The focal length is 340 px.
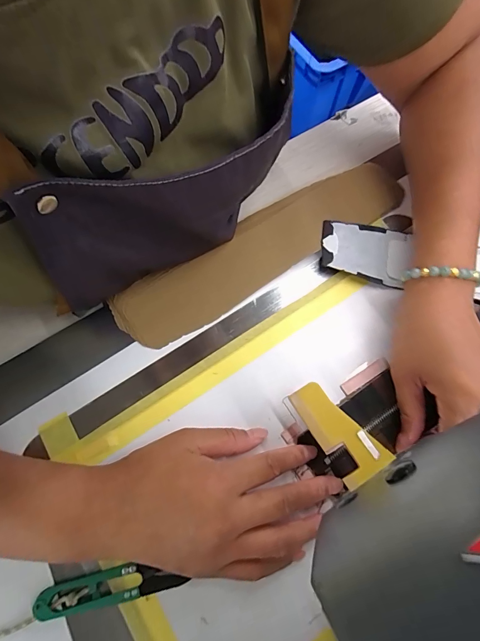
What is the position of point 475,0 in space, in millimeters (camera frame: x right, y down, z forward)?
(176, -240, 252)

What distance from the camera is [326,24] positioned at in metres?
0.248

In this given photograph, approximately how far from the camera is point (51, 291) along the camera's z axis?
0.234 metres

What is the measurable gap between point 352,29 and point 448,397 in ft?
0.892

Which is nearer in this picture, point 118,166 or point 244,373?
point 118,166

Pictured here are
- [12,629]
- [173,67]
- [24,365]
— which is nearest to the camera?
[173,67]

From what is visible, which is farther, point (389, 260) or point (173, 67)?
point (389, 260)

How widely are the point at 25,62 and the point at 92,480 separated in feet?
0.758

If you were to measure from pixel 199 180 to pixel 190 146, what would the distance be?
46 millimetres

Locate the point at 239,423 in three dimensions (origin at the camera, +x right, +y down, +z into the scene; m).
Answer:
(0.000, 0.083, 0.272)

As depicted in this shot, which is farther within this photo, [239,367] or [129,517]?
[239,367]

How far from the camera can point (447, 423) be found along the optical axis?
22.2cm

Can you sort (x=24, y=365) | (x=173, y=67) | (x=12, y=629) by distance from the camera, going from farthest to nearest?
1. (x=24, y=365)
2. (x=12, y=629)
3. (x=173, y=67)

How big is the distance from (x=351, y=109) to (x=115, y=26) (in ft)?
0.962

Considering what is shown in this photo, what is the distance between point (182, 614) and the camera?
235 mm

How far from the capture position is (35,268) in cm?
21.9

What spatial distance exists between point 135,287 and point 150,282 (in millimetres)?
14

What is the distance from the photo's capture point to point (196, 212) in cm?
22.8

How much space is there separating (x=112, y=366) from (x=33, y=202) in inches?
5.60

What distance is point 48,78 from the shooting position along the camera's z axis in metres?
0.165

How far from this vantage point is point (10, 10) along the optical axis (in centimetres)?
13.3

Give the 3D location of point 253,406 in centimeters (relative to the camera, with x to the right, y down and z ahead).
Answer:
(1.1, 7.1, 27.8)

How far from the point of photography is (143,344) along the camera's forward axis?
11.41 inches
